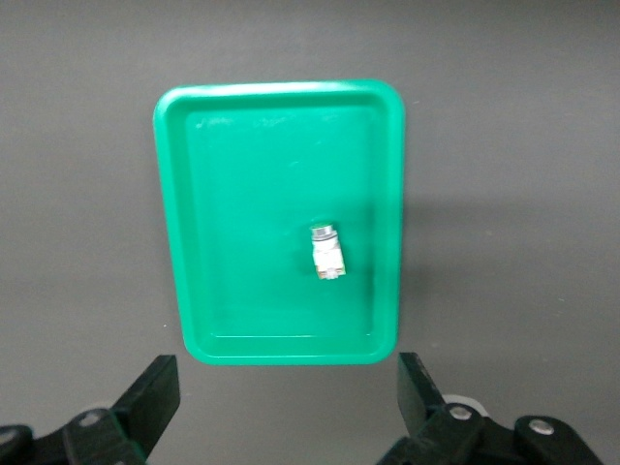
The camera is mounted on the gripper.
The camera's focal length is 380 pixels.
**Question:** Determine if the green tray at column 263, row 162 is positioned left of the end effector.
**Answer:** Yes.

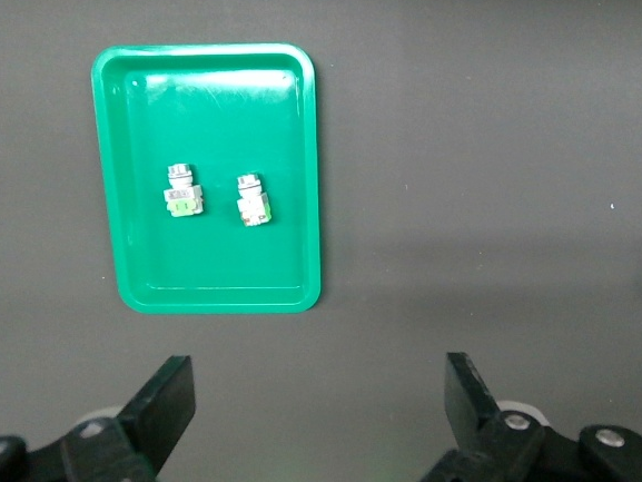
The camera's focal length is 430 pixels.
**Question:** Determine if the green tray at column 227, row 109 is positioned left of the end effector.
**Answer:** Yes.

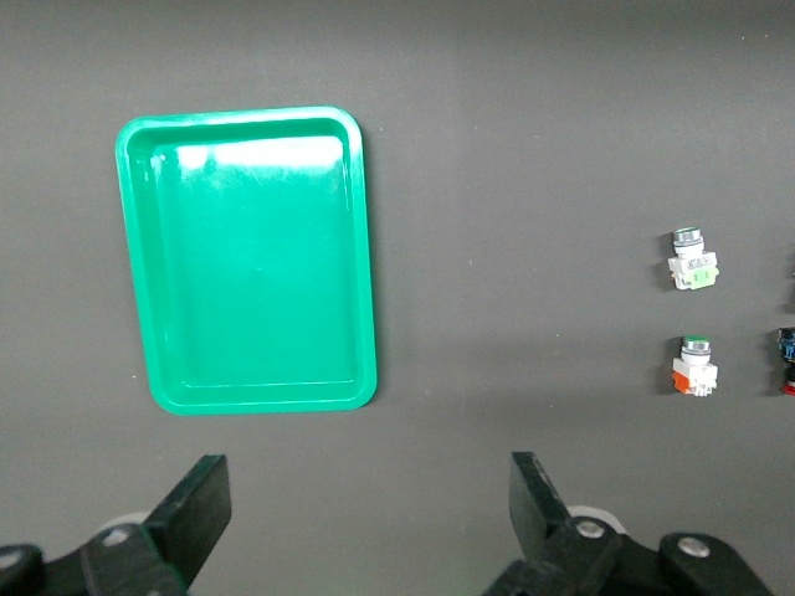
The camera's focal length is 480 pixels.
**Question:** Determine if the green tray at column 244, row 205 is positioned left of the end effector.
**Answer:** Yes.

